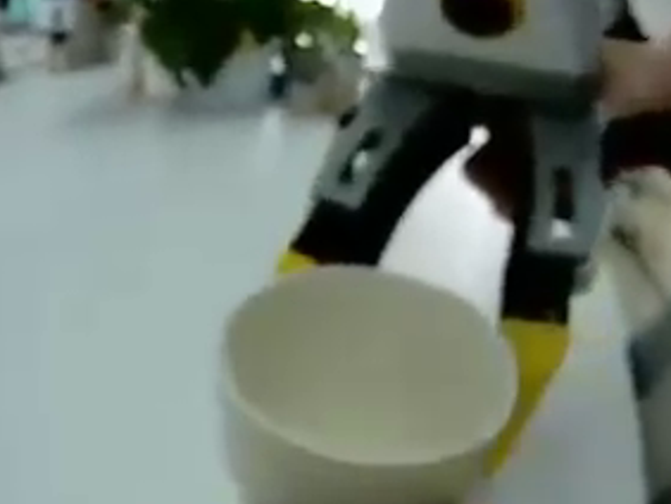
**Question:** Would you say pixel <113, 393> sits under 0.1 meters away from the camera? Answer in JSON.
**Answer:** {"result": false}

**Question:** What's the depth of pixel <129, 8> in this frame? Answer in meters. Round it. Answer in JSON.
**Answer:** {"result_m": 0.72}

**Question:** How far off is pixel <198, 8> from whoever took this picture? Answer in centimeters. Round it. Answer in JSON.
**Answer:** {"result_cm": 67}

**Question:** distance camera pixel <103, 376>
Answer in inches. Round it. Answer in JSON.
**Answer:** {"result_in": 10}

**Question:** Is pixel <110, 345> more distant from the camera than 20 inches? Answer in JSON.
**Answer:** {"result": false}

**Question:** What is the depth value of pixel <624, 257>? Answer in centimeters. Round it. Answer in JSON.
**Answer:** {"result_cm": 244}

